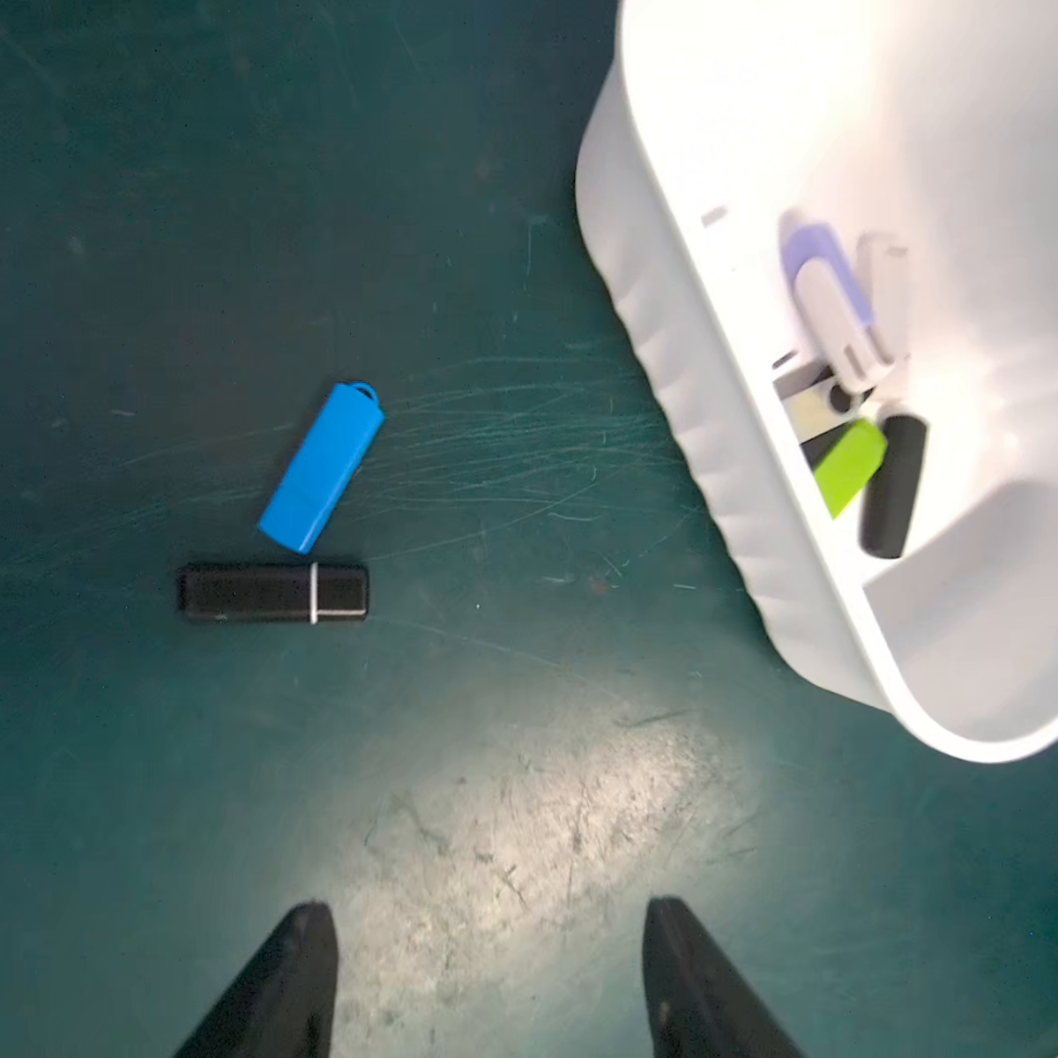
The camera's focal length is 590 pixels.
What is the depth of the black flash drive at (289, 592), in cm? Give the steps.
Real span ≈ 5.6 cm
Opposite edges: (178, 593), (369, 592)
Span in the image = √((369 − 178)² + (593 − 592)²) = 191 px
Depth = focal length × real span / span in the image = 590 × 5.6 / 191 = 17.3 cm
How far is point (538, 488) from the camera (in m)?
0.21
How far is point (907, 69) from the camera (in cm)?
22.2
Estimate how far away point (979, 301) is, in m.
0.24
